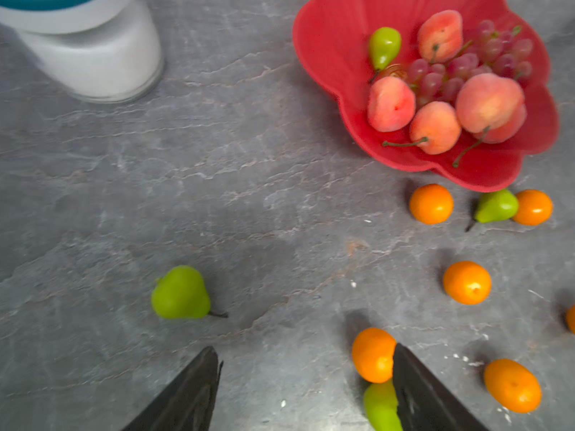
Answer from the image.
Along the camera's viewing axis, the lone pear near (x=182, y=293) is 15.1 centimetres out.
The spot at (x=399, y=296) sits 19.3 centimetres from the camera.
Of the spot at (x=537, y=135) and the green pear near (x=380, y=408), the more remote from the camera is the spot at (x=537, y=135).
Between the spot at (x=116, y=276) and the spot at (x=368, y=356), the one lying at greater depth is the spot at (x=116, y=276).
